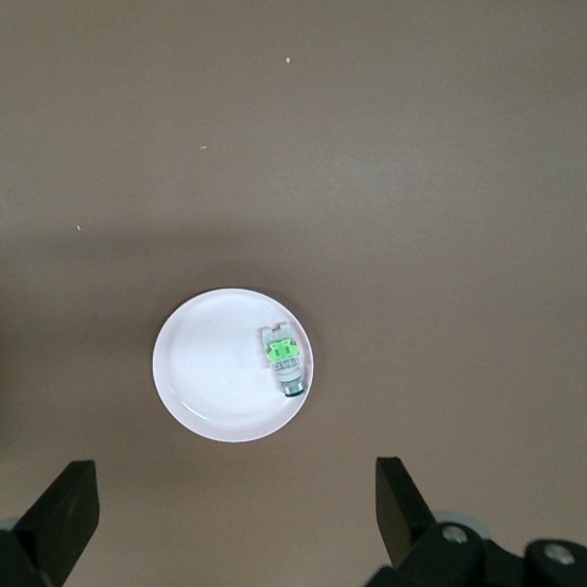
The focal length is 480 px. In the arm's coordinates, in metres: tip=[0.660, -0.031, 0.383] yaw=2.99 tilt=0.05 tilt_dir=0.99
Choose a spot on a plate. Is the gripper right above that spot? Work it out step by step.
Plate: at (218, 384)
Going straight down, the gripper lands at: (262, 295)
Gap right in the image ≈ -0.053 m
Gap up in the image ≈ -0.109 m
Image right, in the arm's axes = (cos(yaw), sin(yaw)) = (cos(2.99), sin(2.99)) = (-0.989, 0.151)
Image up, in the arm's axes = (-sin(yaw), cos(yaw)) = (-0.151, -0.989)
Move = gap right * image right + gap up * image up = -0.053 * (-0.989, 0.151) + (-0.109) * (-0.151, -0.989) = (0.069, 0.100) m
Target = tip + move = (0.660, -0.031) + (0.069, 0.100) = (0.729, 0.069) m
Distance to move = sqrt(0.069^2 + 0.100^2) = 0.121 m
Lined up (within 0.02 m)? 0.121 >= 0.02, so no
